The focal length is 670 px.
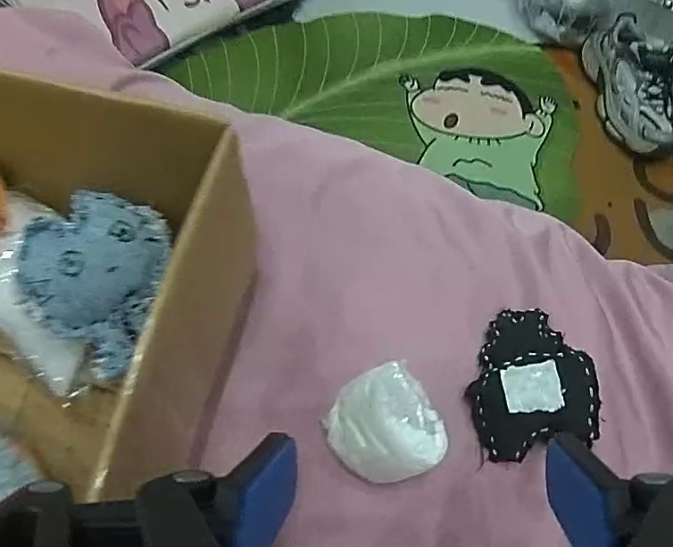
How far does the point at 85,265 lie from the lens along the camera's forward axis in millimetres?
236

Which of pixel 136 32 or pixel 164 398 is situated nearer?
pixel 164 398

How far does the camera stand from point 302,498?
26.2 centimetres

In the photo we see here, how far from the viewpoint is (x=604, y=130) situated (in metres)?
0.999

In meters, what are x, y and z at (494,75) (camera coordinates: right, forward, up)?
(0.248, 1.014, 0.319)

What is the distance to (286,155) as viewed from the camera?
0.331 m

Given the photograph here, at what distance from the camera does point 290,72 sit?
952 millimetres

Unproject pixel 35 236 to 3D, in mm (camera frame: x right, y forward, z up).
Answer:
(-116, 237, 14)

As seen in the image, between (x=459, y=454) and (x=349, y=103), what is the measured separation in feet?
2.437

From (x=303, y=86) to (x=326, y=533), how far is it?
2.577 ft

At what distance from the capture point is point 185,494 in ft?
0.317

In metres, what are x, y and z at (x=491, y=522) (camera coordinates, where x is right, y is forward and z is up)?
(0.064, 0.264, -0.106)

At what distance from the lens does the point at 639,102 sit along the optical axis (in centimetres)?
94.1

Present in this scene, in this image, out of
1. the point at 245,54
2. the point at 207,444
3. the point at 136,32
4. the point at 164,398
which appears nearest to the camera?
the point at 164,398

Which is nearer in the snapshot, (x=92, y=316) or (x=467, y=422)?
(x=92, y=316)

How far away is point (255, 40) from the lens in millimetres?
963

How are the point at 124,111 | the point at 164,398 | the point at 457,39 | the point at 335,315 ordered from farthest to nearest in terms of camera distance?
the point at 457,39
the point at 335,315
the point at 124,111
the point at 164,398

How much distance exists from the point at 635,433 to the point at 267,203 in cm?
20.6

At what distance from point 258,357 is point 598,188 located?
804mm

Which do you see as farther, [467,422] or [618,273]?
[618,273]

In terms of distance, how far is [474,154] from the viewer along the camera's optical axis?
93.6 centimetres

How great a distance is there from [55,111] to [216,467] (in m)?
0.154

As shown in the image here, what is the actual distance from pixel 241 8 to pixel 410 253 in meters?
0.740
